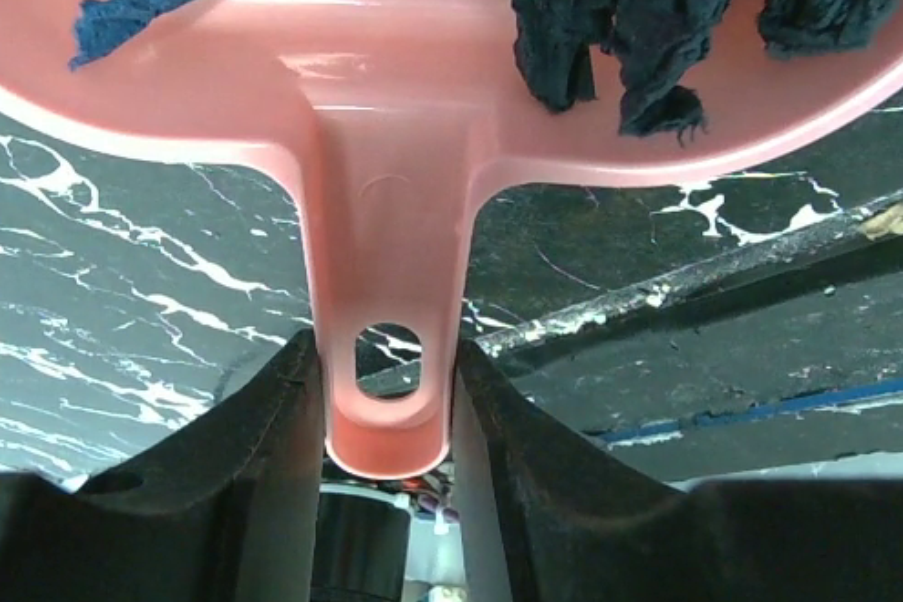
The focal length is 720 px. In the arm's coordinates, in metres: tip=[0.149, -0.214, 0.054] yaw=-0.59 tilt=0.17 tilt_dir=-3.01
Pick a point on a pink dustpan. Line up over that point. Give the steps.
Pink dustpan: at (347, 70)
Spot straight below the gripper: (388, 353)
Offset right in the picture: about -0.009 m
Offset up in the picture: about 0.058 m
Picture right, in the arm's axes = (cos(yaw), sin(yaw)) = (cos(-0.59), sin(-0.59)) = (0.831, -0.556)
Picture up, in the arm's axes = (-sin(yaw), cos(yaw)) = (0.556, 0.831)
Move = offset right * picture right + offset up * picture up = -0.009 * (0.831, -0.556) + 0.058 * (0.556, 0.831) = (0.025, 0.053) m
Target = tip + move = (0.149, -0.214) + (0.025, 0.053) = (0.174, -0.161) m
Length of the move = sqrt(0.025^2 + 0.053^2) = 0.059 m
Lined up already (within 0.02 m)? 0.059 >= 0.02, so no
